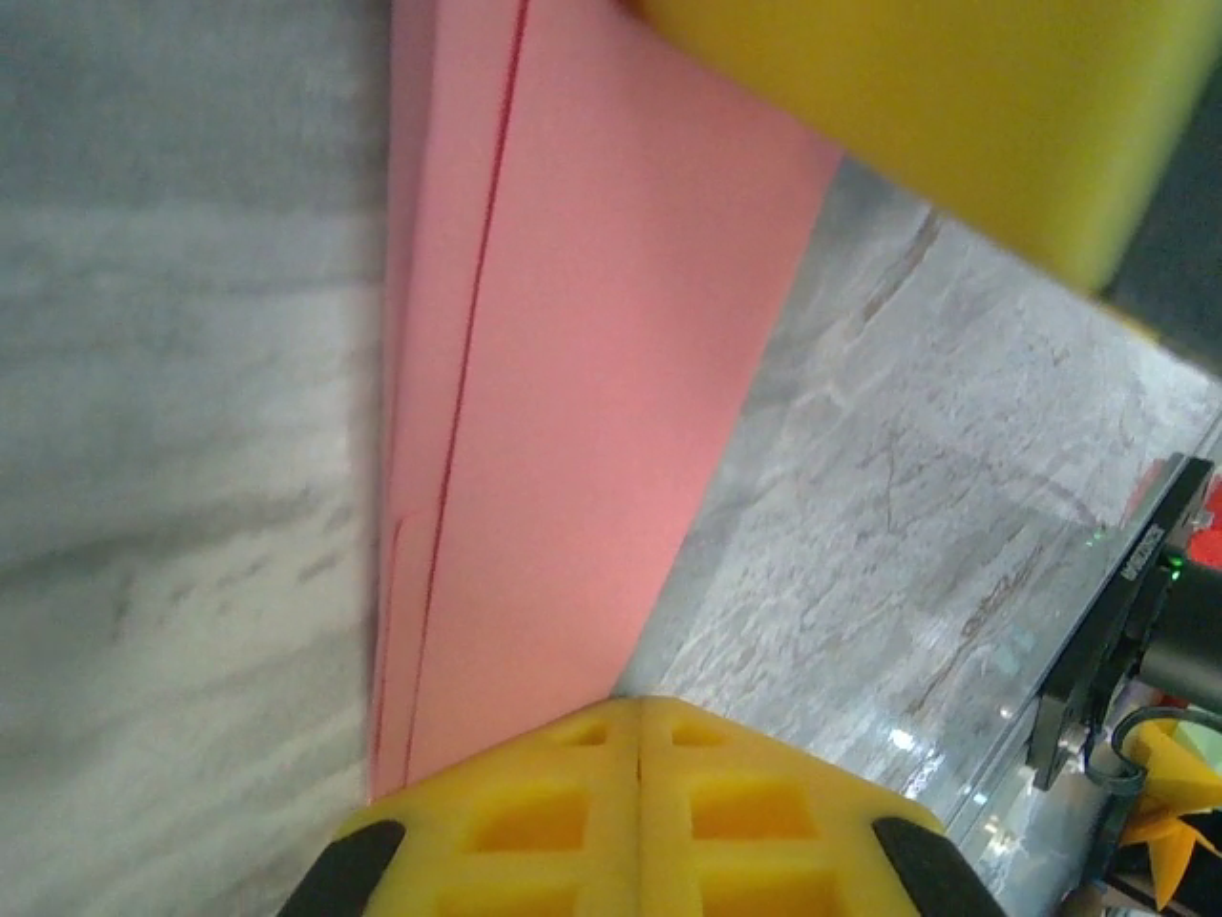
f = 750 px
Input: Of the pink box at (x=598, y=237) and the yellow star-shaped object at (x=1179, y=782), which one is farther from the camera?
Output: yellow star-shaped object
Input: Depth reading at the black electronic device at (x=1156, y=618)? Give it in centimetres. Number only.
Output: 32.6
